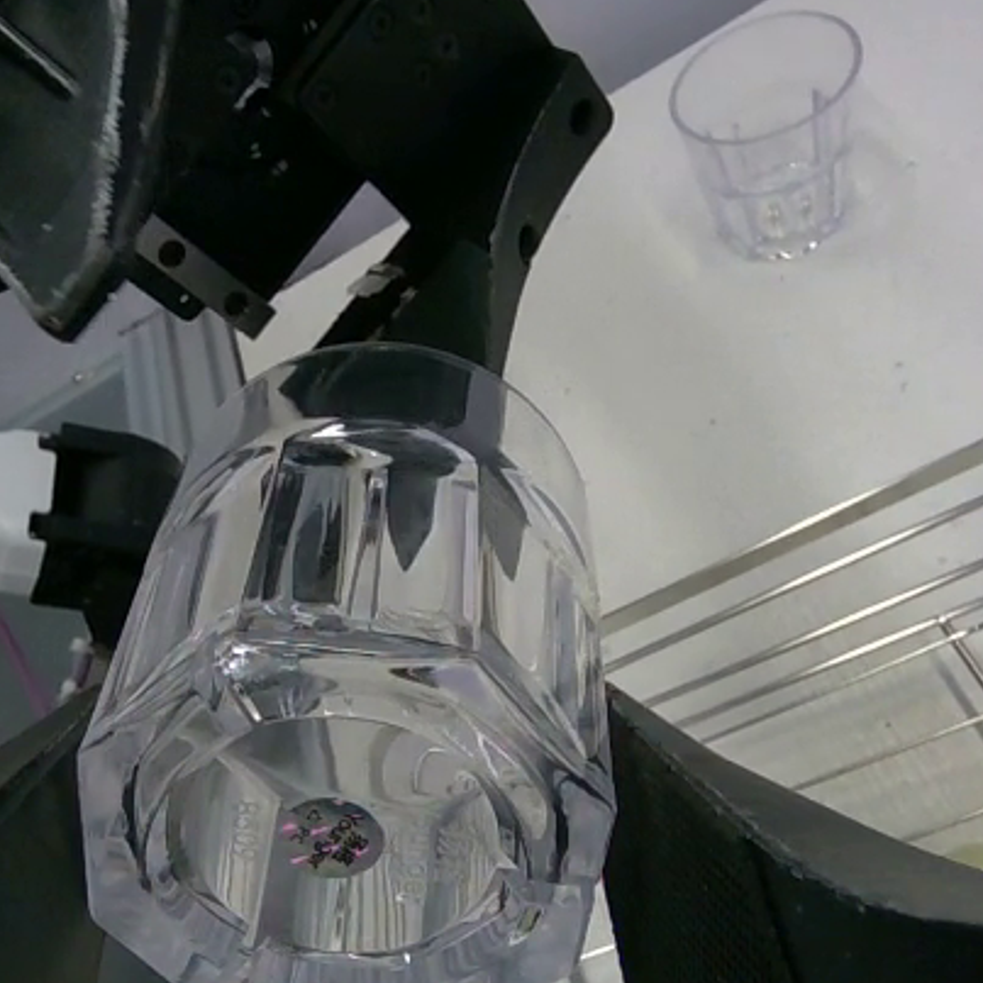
Query: What width must the gripper clear to close on the cup @ (762, 101)?
Result: Measured across, the cup @ (762, 101) comes to 7.4 centimeters.
Query: Figure out the length of the cup @ (762, 101).
Result: The estimate for the length of the cup @ (762, 101) is 11.3 centimeters.
